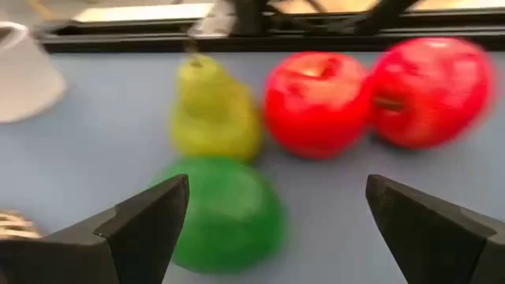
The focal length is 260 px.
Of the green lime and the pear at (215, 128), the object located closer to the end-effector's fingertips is the green lime.
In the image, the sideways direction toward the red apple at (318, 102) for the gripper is right.
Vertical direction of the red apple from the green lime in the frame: up
